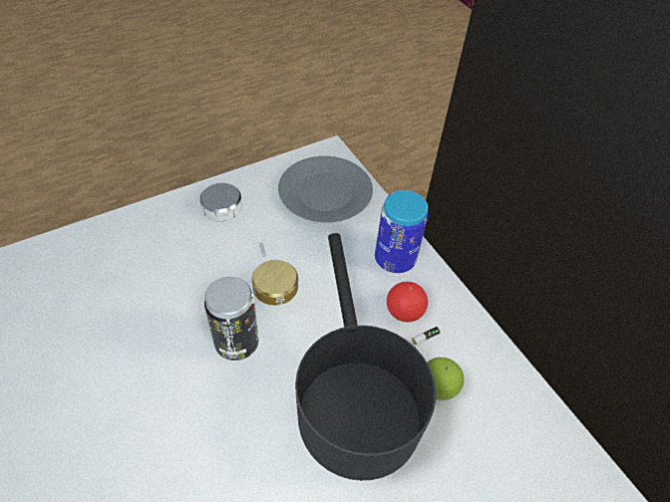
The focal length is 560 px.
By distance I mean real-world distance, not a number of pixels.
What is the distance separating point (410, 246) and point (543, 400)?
33.4 centimetres

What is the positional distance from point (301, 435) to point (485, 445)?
28.2cm

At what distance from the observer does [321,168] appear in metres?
1.235

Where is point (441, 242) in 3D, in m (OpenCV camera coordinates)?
(0.328, -0.027, 1.751)

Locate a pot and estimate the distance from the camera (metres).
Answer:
[362,392], 0.909 metres

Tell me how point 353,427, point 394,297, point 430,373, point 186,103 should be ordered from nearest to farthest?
1. point 430,373
2. point 353,427
3. point 394,297
4. point 186,103

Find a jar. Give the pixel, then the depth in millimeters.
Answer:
(231, 318), 836 millimeters

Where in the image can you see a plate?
(325, 188)

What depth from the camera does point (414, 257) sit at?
104.4cm

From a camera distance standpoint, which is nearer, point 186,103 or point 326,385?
point 326,385

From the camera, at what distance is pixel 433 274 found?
107.3 cm

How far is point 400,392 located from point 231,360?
283mm

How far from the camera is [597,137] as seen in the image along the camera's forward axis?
43.19 inches

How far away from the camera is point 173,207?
1154 millimetres

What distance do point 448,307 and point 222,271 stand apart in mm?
425

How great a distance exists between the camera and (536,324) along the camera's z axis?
1474 mm

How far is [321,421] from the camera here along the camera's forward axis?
0.875 m

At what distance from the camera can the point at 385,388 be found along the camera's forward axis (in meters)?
0.916

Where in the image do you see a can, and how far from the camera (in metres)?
(220,201), 1.122 metres

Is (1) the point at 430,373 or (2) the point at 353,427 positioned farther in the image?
(2) the point at 353,427

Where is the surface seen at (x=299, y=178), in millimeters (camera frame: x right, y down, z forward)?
(-77, -157, 1213)
